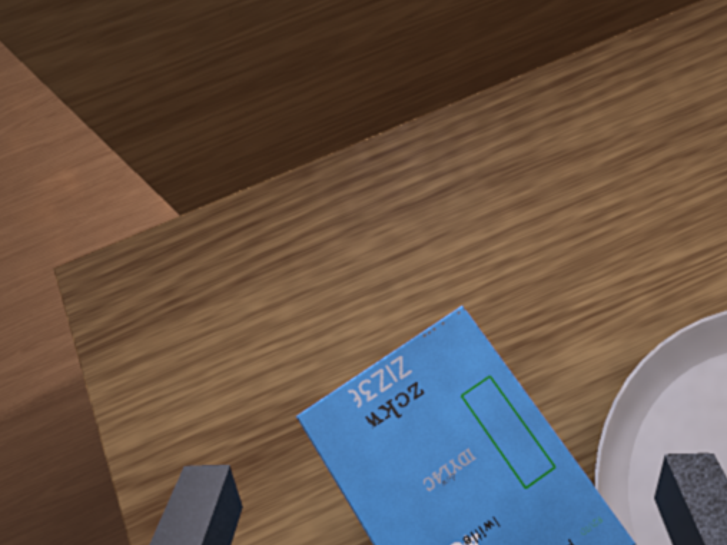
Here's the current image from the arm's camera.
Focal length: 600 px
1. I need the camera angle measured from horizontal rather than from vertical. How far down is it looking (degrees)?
70 deg
